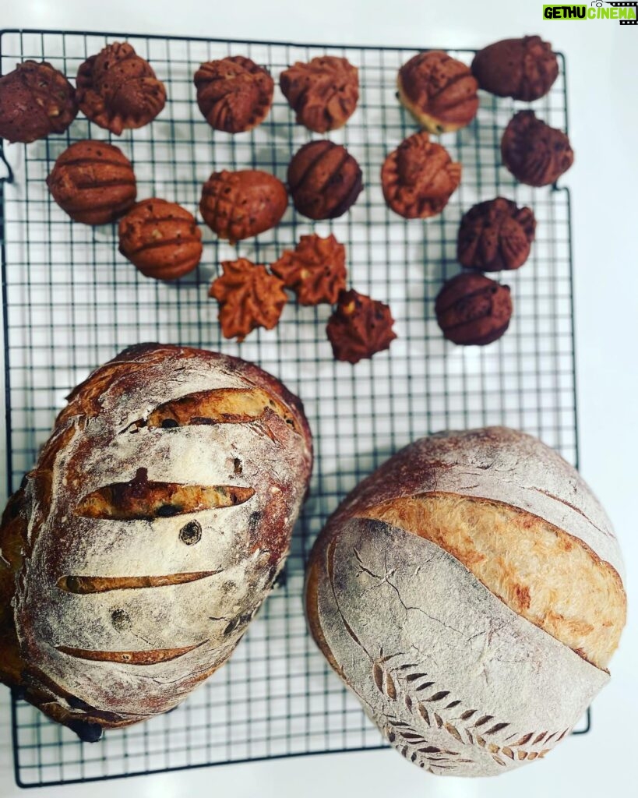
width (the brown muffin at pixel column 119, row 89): 2.1 in
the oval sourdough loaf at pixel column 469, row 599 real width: 7.5 in
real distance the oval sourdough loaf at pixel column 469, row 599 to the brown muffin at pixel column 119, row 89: 15.7 in
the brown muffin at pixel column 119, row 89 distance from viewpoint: 23.5 in
